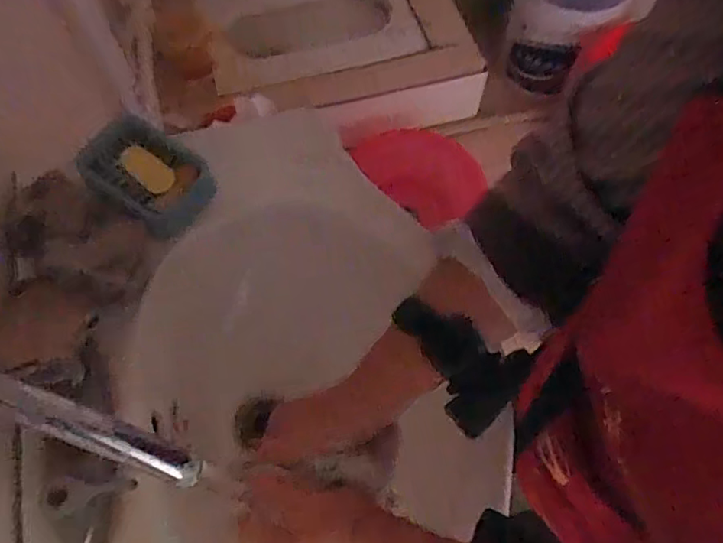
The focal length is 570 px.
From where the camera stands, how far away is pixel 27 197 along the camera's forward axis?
21.27 inches

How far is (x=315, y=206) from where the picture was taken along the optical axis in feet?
1.968

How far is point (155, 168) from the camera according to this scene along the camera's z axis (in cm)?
57.7

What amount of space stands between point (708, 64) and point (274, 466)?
1.082 feet

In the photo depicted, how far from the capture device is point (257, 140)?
60.2 cm

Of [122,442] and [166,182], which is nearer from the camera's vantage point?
[122,442]

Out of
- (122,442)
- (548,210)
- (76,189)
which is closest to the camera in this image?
(122,442)

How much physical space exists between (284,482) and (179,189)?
1.067 feet

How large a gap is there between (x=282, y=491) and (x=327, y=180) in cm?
34.2

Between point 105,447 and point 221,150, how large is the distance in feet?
1.273

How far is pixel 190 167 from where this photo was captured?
0.579 metres

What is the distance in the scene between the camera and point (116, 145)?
1.888ft

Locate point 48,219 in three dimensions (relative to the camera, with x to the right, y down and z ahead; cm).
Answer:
(-29.4, -4.8, 53.3)

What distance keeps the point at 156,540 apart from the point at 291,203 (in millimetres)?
331

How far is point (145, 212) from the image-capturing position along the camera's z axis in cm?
56.0

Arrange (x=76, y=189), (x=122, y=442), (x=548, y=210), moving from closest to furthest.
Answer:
(x=122, y=442) → (x=548, y=210) → (x=76, y=189)

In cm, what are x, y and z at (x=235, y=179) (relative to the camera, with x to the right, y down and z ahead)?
(-13.0, -9.4, 58.2)

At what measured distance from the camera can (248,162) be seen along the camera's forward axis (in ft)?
1.939

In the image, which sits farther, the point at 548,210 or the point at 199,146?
the point at 199,146

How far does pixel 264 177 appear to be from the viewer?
59.2 centimetres

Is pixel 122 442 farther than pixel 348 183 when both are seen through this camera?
No

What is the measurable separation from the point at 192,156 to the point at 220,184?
0.043 meters

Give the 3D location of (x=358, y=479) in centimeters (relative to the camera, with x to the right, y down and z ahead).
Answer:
(-0.2, 13.7, 37.5)
